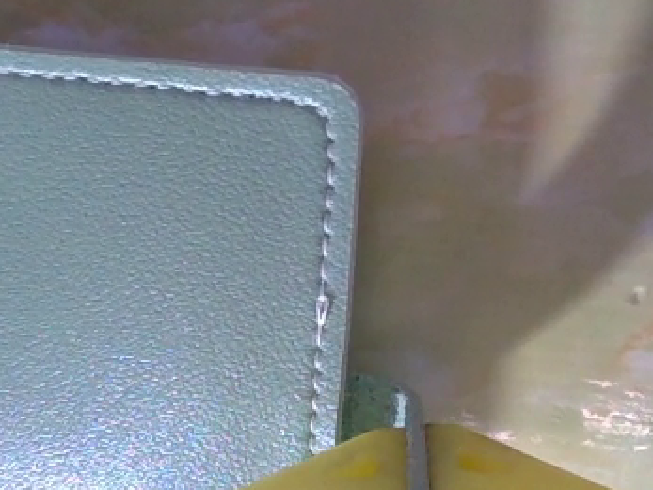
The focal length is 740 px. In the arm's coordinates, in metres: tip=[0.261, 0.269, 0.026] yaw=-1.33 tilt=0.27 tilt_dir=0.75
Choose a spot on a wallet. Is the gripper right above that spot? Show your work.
Wallet: pixel (74, 264)
Spot straight below the gripper: (430, 404)
Offset right in the picture ≈ -0.044 m
Offset up in the picture ≈ 0.024 m
Picture right, in the arm's axes = (cos(yaw), sin(yaw)) = (cos(-1.33), sin(-1.33)) = (0.238, -0.971)
Picture up, in the arm's axes = (-sin(yaw), cos(yaw)) = (0.971, 0.238)
Move = offset right × picture right + offset up × picture up = -0.044 × (0.238, -0.971) + 0.024 × (0.971, 0.238) = (0.013, 0.048) m
Target = tip + move = (0.261, 0.269) + (0.013, 0.048) = (0.274, 0.317) m
Distance to move = √(0.013² + 0.048²) = 0.050 m
Lined up (within 0.02 m)? 0.050 ≥ 0.02, so no
